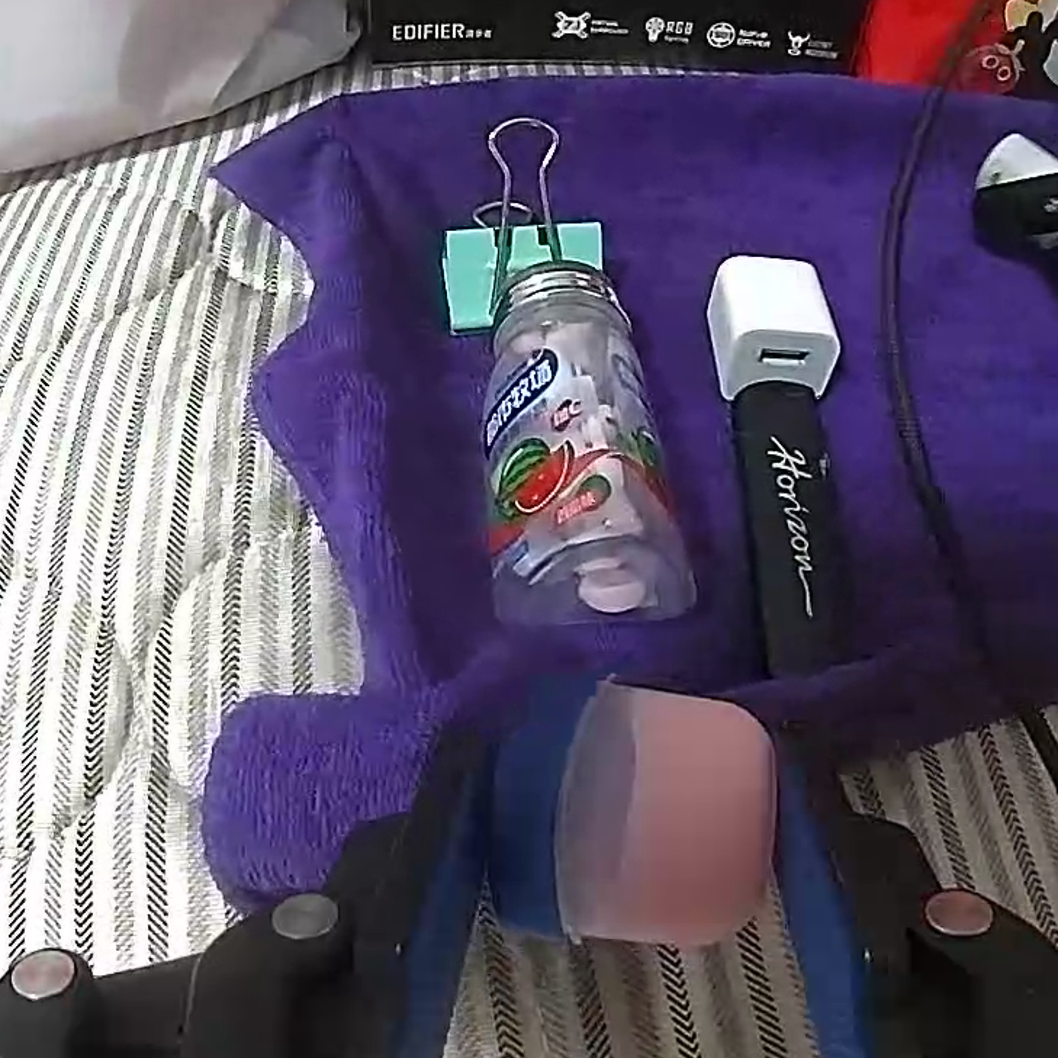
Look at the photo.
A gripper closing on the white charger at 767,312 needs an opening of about 3.0 centimeters.
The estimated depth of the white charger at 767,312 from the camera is 21.0 centimeters.
